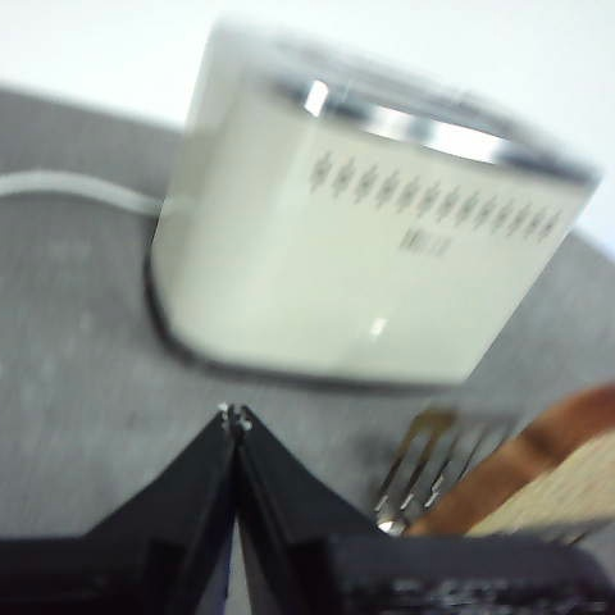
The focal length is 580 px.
**Farther from the gripper's fingertips: the toaster at 354,256 or the rack at 429,465?**
rack

**Keeping the gripper fixed, which way in the image must the bread at 565,468 be moved to line up with it: left or right?**
left

**If the bread at 565,468 stays put, does the toaster at 354,256 need a nudge closer to the camera or farther from the camera to meet it?**
closer

**The bread at 565,468 doesn't move. Which direction in the frame, up or down, does the toaster at 354,256 have to travel to reach it?**
down

